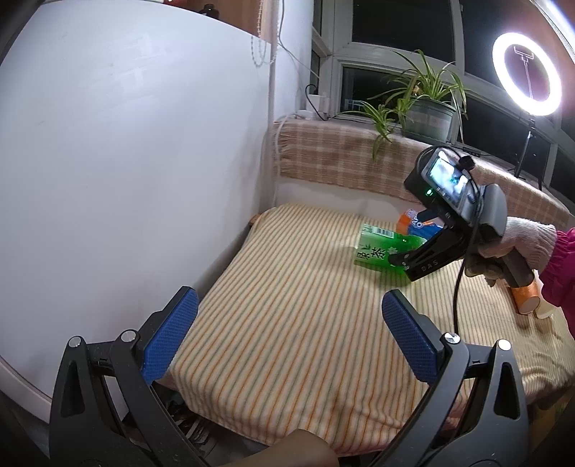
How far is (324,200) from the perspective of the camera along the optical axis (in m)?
0.53

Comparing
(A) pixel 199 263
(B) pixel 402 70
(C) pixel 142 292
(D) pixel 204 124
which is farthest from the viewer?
(B) pixel 402 70

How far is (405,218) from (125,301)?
0.48m

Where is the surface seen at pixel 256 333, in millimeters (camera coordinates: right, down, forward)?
(-37, 123, 234)

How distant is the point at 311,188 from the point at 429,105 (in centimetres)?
37.9

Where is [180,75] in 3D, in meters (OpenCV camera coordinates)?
(-0.137, -0.195, 0.209)

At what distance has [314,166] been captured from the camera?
49.0cm

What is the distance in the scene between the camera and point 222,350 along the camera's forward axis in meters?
0.21

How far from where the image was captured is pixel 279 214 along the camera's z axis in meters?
0.49

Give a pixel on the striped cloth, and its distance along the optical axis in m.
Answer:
[306, 309], 0.269 m

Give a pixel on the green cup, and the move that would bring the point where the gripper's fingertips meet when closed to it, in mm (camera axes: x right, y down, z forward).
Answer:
[381, 253], offset (146, 5, 189)

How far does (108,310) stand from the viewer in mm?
183

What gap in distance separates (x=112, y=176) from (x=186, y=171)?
4.73 inches

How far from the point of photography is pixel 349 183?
1.570 ft

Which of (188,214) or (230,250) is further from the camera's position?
(230,250)

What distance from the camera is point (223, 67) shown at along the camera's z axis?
0.28 metres

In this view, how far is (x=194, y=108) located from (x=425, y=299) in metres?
0.44

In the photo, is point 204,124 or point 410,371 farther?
point 204,124

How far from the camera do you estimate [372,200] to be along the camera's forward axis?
19.11 inches
